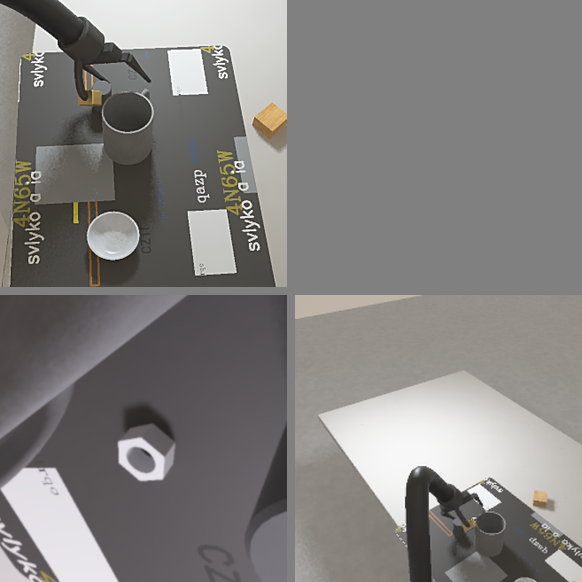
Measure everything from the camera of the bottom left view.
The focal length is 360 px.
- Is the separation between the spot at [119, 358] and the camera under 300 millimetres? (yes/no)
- yes
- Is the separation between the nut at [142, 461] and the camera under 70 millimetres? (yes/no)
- no
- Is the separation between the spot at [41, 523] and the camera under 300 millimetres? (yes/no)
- yes
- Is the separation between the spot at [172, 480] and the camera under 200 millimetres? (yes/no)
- yes
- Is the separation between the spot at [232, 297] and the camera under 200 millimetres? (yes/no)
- yes
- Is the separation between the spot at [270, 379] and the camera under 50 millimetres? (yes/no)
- no
